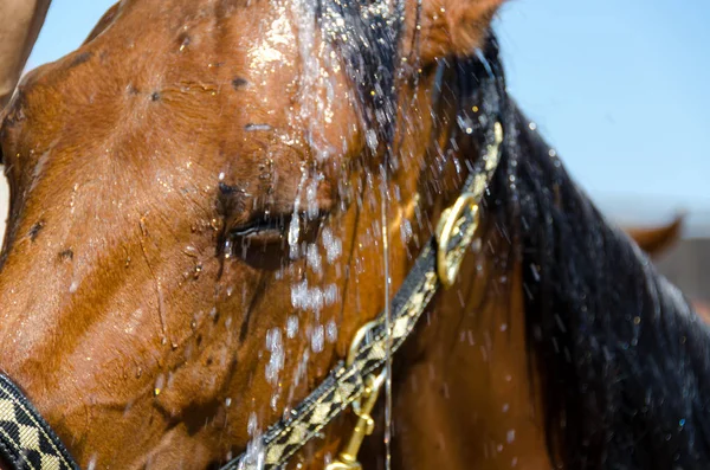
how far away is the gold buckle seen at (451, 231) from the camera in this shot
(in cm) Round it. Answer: 72 centimeters
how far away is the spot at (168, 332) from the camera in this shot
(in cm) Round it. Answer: 65 centimeters
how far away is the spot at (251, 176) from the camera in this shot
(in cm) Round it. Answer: 65 centimeters
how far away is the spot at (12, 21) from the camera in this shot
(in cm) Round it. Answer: 89 centimeters
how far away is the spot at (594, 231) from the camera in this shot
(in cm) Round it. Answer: 77 centimeters
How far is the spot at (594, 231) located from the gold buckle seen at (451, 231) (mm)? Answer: 107 millimeters
